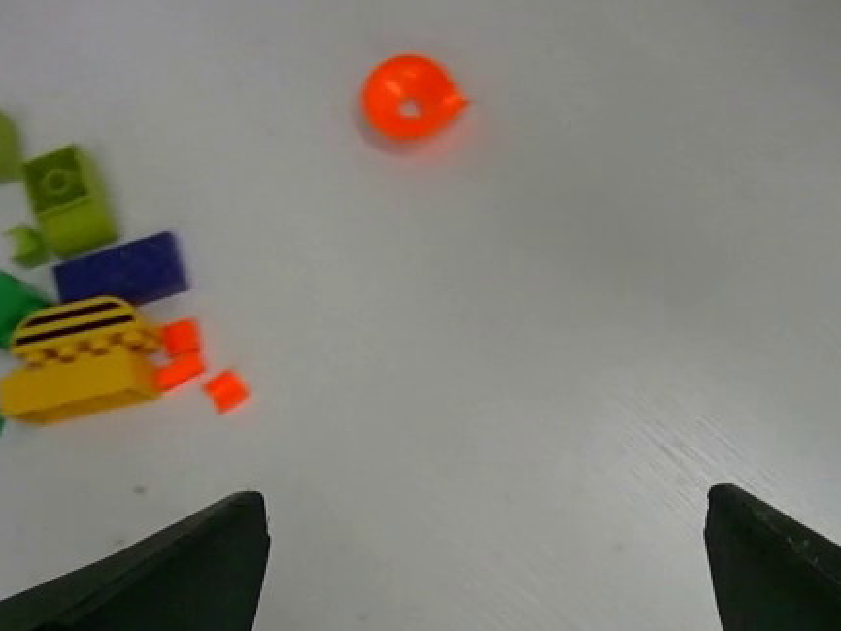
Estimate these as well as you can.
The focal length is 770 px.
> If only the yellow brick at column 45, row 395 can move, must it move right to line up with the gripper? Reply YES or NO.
YES
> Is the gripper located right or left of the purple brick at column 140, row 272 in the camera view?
right
